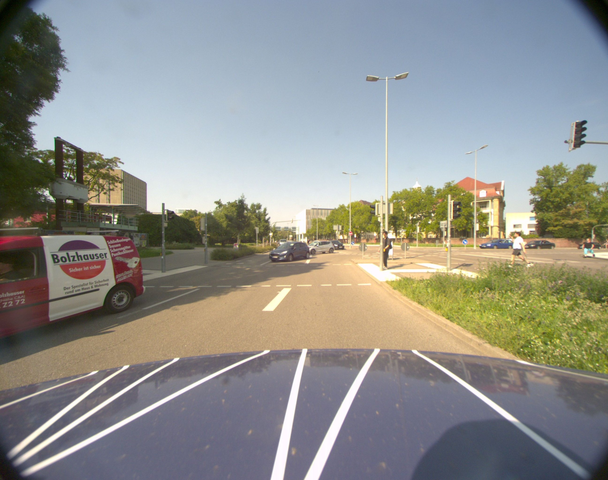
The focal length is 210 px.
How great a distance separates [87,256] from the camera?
14.2 ft

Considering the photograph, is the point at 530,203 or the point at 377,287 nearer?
the point at 377,287

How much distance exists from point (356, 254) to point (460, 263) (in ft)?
34.4

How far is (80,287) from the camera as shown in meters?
4.09

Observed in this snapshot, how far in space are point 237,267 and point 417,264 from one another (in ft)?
36.3

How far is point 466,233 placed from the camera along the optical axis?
7151 centimetres

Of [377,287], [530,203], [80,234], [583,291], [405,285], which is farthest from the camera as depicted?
[530,203]

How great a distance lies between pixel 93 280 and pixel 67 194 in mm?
25031

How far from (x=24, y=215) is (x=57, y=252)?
14319mm

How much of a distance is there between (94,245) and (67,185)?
24730mm

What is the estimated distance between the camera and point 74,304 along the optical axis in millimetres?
3963

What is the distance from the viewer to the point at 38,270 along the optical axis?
3.61 meters

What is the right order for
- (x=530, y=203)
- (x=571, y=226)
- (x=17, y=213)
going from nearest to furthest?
(x=17, y=213) → (x=571, y=226) → (x=530, y=203)

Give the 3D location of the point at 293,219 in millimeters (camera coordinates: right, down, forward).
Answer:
(-2436, -4495, 42754)

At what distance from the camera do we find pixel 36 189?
10.8 m

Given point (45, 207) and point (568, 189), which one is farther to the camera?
point (568, 189)

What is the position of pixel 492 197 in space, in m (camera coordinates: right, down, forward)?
(58.68, -13.99, 66.76)

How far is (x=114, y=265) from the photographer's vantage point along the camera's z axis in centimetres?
480

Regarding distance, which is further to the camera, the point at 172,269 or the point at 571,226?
the point at 571,226

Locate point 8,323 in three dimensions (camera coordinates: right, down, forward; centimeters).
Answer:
(-439, 119, 316)

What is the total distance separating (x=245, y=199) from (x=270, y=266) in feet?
32.0

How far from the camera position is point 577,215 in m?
51.8

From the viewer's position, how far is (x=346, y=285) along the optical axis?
772 centimetres
